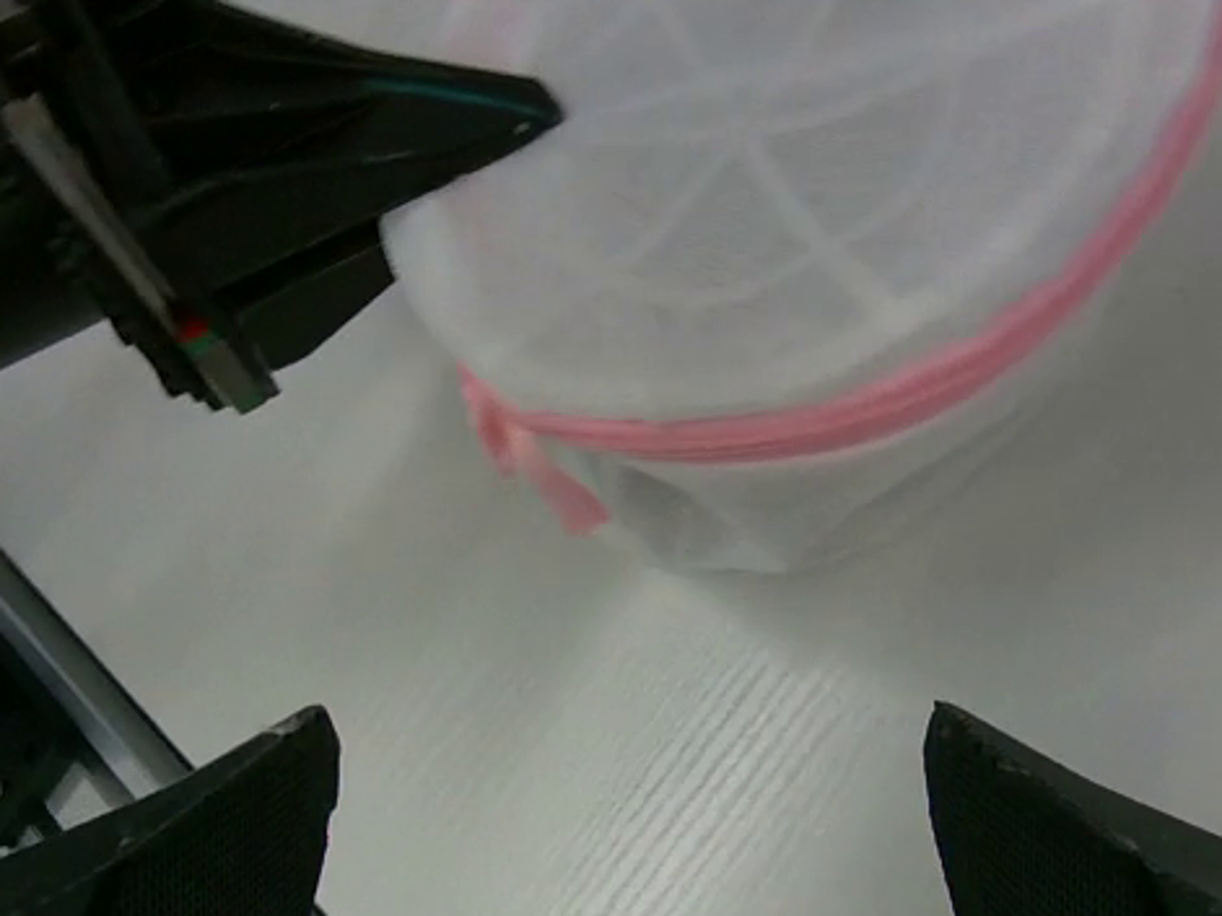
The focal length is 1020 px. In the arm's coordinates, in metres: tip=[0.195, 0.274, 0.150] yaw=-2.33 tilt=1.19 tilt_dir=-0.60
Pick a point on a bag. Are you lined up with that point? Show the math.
Bag: pixel (854, 144)
Where the gripper would land if lowered straight down: (824, 802)
Gap right in the picture ≈ 0.038 m
Gap up in the picture ≈ 0.107 m
Picture right, in the arm's axes = (cos(yaw), sin(yaw)) = (cos(-2.33), sin(-2.33)) = (-0.688, -0.725)
Picture up, in the arm's axes = (-sin(yaw), cos(yaw)) = (0.725, -0.688)
Move = gap right · picture right + gap up · picture up = 0.038 · (-0.688, -0.725) + 0.107 · (0.725, -0.688) = (0.051, -0.101) m
Goal = tip + move = (0.195, 0.274) + (0.051, -0.101) = (0.246, 0.173) m
Length of the move = √(0.051² + (-0.101)²) = 0.113 m
Lined up (within 0.02 m)? 0.113 ≥ 0.02, so no
